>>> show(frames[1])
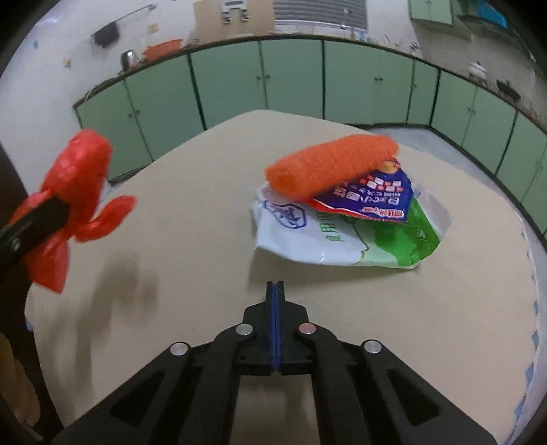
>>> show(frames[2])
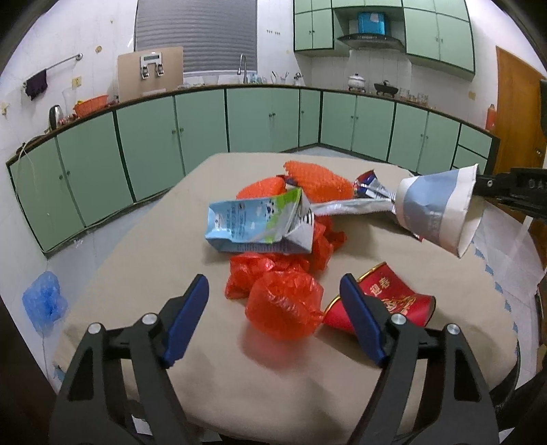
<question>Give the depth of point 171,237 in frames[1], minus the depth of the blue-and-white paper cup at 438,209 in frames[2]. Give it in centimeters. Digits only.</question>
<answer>5.4</answer>
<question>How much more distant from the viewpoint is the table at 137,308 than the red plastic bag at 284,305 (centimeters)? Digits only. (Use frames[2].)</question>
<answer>4.1</answer>
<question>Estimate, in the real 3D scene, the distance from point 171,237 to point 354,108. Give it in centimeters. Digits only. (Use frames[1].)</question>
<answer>172.5</answer>
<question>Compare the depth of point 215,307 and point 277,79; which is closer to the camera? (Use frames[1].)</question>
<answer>point 215,307</answer>
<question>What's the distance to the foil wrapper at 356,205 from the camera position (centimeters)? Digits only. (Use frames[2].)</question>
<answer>21.9</answer>
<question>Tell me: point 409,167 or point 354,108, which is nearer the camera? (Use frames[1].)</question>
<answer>point 409,167</answer>
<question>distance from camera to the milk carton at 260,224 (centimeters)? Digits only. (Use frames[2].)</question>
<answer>20.4</answer>
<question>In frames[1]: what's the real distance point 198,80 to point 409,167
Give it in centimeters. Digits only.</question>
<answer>132.9</answer>
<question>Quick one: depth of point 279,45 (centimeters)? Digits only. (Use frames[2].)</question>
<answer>201.6</answer>
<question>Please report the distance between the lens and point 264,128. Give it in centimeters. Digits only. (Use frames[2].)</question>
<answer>184.8</answer>
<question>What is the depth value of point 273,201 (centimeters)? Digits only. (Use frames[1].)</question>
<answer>14.7</answer>
